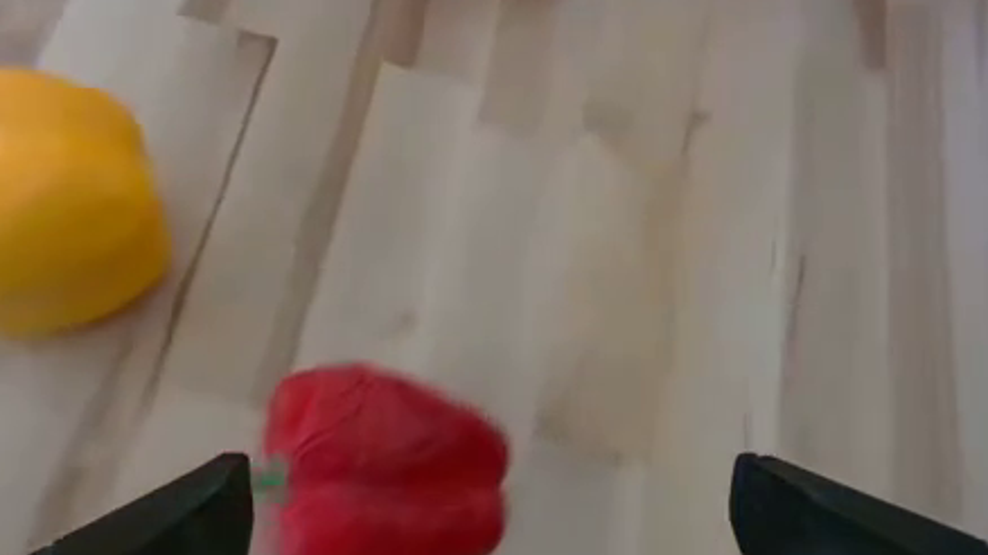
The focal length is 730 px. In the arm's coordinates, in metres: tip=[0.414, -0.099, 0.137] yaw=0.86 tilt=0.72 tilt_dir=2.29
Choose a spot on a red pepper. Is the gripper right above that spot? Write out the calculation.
Red pepper: pixel (382, 474)
Where the gripper would land: (427, 551)
Offset right in the picture ≈ -0.013 m
Offset up in the picture ≈ 0.019 m
Picture right, in the arm's axes = (cos(yaw), sin(yaw)) = (cos(0.86), sin(0.86)) = (0.652, 0.758)
Picture up, in the arm's axes = (-sin(yaw), cos(yaw)) = (-0.758, 0.652)
Move = offset right · picture right + offset up · picture up = -0.013 · (0.652, 0.758) + 0.019 · (-0.758, 0.652) = (-0.023, 0.003) m
Target = tip + move = (0.414, -0.099) + (-0.023, 0.003) = (0.391, -0.096) m
Length of the move = √((-0.023)² + 0.003²) = 0.023 m
Lined up (within 0.02 m)? 0.023 ≥ 0.02, so no
